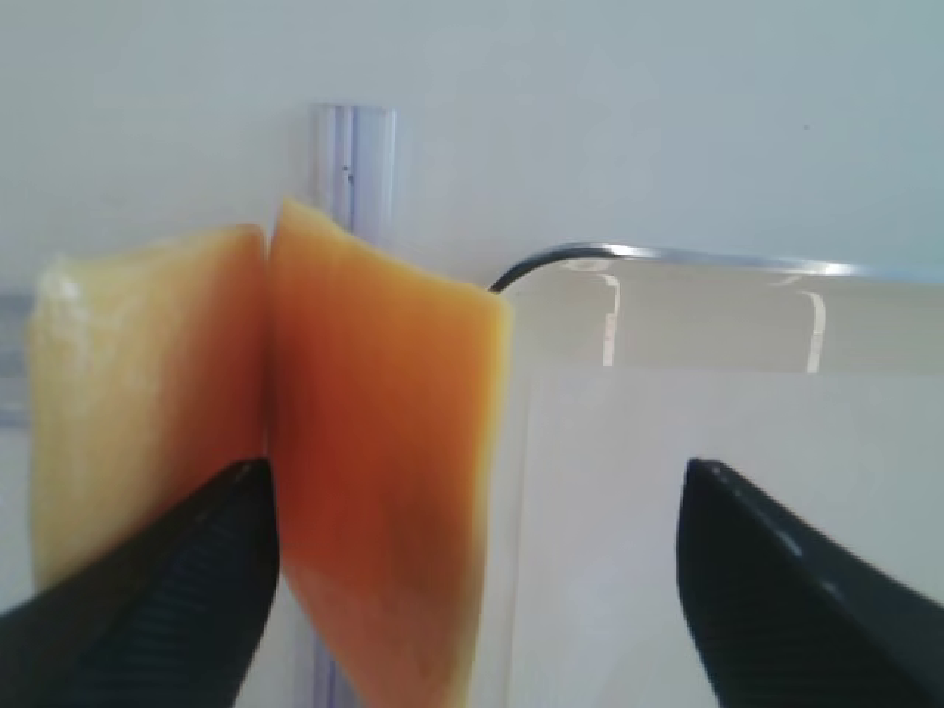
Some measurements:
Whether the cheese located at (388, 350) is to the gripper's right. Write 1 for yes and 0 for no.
0
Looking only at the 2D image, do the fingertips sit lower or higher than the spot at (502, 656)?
higher
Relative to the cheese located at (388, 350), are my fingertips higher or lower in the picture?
lower
